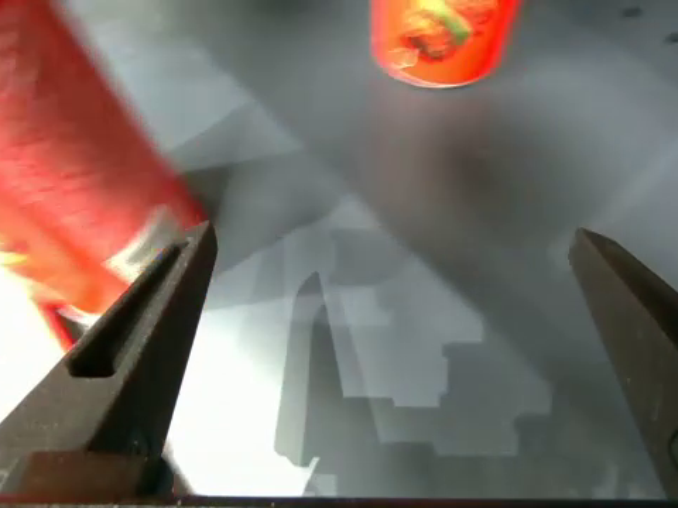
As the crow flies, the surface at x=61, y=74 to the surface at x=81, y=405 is 3 in.
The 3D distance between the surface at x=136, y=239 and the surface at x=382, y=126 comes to 5 in.
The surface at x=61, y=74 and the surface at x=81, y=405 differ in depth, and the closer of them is the surface at x=81, y=405.
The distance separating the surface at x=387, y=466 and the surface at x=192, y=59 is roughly 10 in.
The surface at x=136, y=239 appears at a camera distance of 6 in.
